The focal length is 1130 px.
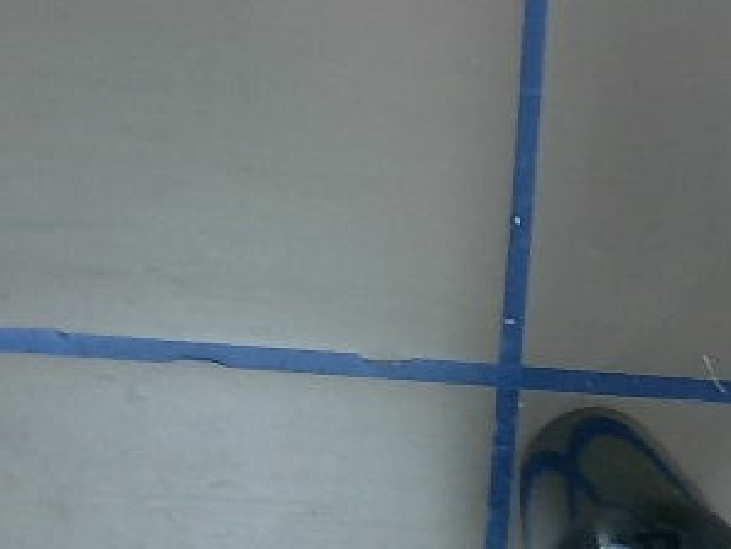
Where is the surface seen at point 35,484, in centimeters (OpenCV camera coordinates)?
(-14.1, 9.0, 51.2)

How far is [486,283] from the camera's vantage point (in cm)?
48.8

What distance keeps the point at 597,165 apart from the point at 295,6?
14.6 cm

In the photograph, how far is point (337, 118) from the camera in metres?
0.487

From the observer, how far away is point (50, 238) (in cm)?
50.2

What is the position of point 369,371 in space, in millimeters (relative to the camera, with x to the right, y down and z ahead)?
(2, 42, 495)

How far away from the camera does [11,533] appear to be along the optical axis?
515mm

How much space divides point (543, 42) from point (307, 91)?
103mm

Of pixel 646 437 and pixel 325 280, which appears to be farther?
pixel 325 280

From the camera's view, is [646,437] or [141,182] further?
[141,182]

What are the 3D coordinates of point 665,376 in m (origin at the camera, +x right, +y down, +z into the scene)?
(0.130, 0.044, 0.485)

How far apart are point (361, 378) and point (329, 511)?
59mm

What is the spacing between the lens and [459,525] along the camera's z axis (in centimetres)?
49.8

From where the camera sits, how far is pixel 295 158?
490 millimetres

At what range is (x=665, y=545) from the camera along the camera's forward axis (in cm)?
34.4

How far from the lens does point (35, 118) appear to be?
1.635 feet

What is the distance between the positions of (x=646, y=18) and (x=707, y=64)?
0.109 ft

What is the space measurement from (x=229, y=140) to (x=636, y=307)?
18.9 cm

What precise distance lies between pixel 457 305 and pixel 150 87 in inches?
6.34

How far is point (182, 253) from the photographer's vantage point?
49.8 centimetres

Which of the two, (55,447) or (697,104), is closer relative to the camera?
(697,104)
